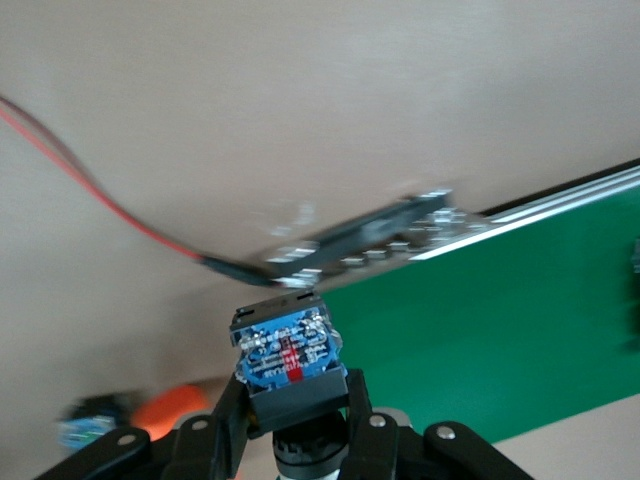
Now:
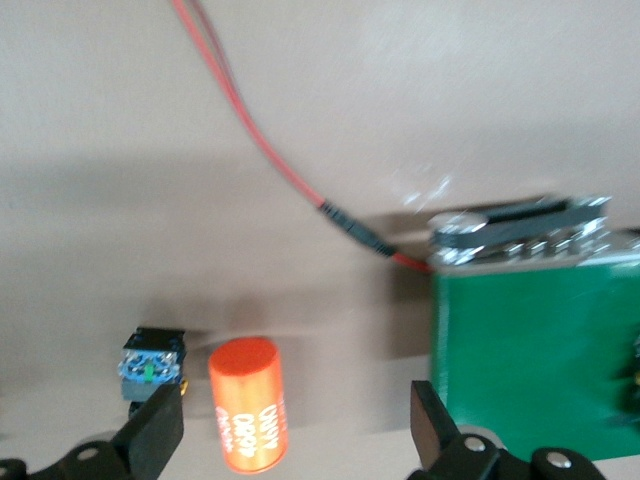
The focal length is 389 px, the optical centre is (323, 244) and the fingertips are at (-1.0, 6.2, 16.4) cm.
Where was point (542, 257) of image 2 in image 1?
[382, 261]
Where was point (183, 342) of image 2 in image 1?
[117, 405]
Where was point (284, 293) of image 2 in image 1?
[195, 340]
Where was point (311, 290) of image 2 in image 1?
[218, 332]
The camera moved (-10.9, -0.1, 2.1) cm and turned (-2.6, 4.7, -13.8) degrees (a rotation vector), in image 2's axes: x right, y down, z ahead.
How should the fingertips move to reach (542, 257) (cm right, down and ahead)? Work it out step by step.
In image 1: (382, 261)
Lens distortion: small
With the camera's turn undone = (382, 261) rotated by (2.6, -4.7, 13.8) degrees = (346, 253)
Shift in x = 346 - 542 = -196 px
Pixels from centre = 346 - 323 = 23 px
Depth = (focal length * move right - pixels from centre * move ahead) / shift = (389 * (-10.9) - 23 * 2.1) / (-196) = (-4240.1 - 48.3) / (-196) = -4288.4 / (-196) = 21.9 cm
Right of the camera: about 12.5 cm
Down from the camera: about 0.7 cm
From the fingertips = (right, down, depth) - fingertips = (12.5, 0.7, 21.9) - (-1.0, 6.2, 16.4) = (13.5, -5.5, 5.5) cm
Between the fingers? no
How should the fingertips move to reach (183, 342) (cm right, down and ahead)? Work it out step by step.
In image 1: (117, 405)
Lens distortion: small
With the camera's turn undone = (117, 405) rotated by (2.6, -4.7, 13.8) degrees = (46, 333)
Shift in x = 46 - 183 = -137 px
Pixels from centre = 46 - 323 = -277 px
Depth = (focal length * move right - pixels from centre * move ahead) / shift = (389 * (-10.9) - (-277) * 2.1) / (-137) = (-4240.1 - (-581.7)) / (-137) = -3658.4 / (-137) = 26.7 cm
Right of the camera = (x - centre x) * depth / focal length = (183 - 323) * 26.7 / 389 = -9.6 cm
Down from the camera = (y - centre y) * depth / focal length = (342 - 244) * 26.7 / 389 = 6.7 cm
From the fingertips = (right, down, depth) - fingertips = (-9.6, 6.7, 26.7) - (-1.0, 6.2, 16.4) = (-8.6, 0.5, 10.3) cm
Between the fingers? no
